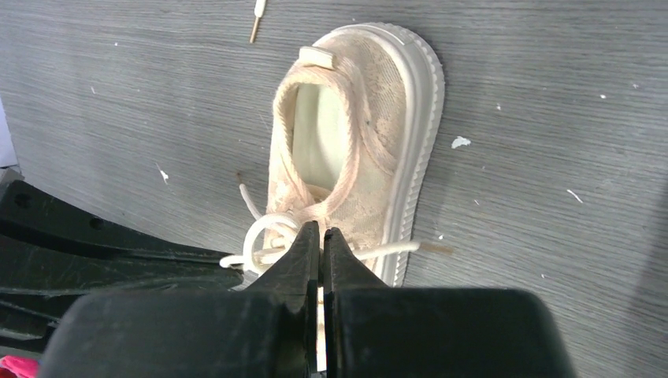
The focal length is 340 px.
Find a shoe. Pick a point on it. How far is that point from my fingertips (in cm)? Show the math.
Where the fingertips would meet: pixel (322, 234), depth ≈ 14.9 cm
Shoe: pixel (358, 101), depth ≈ 14.1 cm
Forward = object depth − fingertip depth = 14.1 − 14.9 = -0.8 cm
Right of the fingertips ≈ 1.5 cm
Down from the fingertips ≈ -5.6 cm
Distance = √(forward² + right² + down²) = √((-0.8)² + 1.5² + (-5.6)²) = 5.9 cm
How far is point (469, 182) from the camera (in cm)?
20.2
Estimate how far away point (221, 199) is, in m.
0.31
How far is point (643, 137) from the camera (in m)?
0.16
